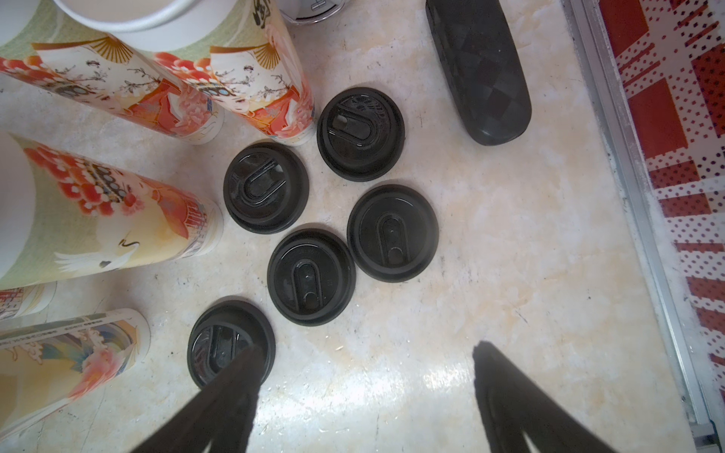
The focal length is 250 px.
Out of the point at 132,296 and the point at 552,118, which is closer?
the point at 552,118

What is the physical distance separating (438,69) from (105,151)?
38.5 centimetres

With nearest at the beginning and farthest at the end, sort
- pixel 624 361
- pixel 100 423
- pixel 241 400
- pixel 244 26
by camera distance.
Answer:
pixel 241 400
pixel 244 26
pixel 624 361
pixel 100 423

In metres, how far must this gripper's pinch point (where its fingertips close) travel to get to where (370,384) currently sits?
0.183

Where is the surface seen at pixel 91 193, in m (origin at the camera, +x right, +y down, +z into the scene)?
(-0.156, -0.015, 0.145)

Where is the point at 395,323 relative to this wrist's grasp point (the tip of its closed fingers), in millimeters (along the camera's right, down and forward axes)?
(30, 43, 157)

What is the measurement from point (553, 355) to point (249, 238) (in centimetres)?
31.7

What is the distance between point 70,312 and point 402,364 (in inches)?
14.50

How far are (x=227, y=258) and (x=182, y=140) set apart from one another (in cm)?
12.5

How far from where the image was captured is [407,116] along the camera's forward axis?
0.867ft

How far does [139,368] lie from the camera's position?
0.888 ft

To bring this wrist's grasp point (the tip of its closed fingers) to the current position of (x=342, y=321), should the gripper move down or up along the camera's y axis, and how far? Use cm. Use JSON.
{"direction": "down", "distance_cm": 4.3}

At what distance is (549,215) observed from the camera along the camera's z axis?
245mm

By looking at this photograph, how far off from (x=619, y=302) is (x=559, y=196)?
104 millimetres

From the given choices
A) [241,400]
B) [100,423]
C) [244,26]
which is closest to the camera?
[241,400]

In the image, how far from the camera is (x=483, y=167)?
0.254m

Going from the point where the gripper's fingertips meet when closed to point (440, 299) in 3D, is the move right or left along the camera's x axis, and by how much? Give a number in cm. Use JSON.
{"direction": "right", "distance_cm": 7.4}

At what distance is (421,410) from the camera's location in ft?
0.798

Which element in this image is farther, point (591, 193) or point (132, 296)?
point (132, 296)

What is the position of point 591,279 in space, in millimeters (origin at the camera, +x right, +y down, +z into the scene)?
(212, 49, 237)

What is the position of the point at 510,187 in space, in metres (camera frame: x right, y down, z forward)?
(0.143, -0.032, 0.250)

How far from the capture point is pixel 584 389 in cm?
23.1

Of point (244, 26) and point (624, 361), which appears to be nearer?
point (244, 26)

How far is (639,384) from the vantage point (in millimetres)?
227

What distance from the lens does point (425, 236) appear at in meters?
0.240

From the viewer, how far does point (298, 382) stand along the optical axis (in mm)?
256

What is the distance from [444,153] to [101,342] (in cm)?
35.6
